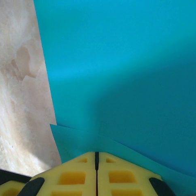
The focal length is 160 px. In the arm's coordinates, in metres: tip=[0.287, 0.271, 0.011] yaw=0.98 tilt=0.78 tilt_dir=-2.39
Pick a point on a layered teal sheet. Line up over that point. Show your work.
Layered teal sheet: at (150, 73)
Going straight down, the gripper lands at: (100, 158)
Offset right in the image ≈ 0.025 m
Offset up in the image ≈ 0.052 m
Image right, in the arm's axes = (cos(yaw), sin(yaw)) = (cos(0.98), sin(0.98)) = (0.557, 0.830)
Image up, in the arm's axes = (-sin(yaw), cos(yaw)) = (-0.830, 0.557)
Move = offset right × image right + offset up × image up = 0.025 × (0.557, 0.830) + 0.052 × (-0.830, 0.557) = (-0.029, 0.050) m
New position = tip + move = (0.287, 0.271) + (-0.029, 0.050) = (0.258, 0.321) m
Length of the move = √((-0.029)² + 0.050²) = 0.058 m
Lined up already (within 0.02 m)? 0.058 ≥ 0.02, so no
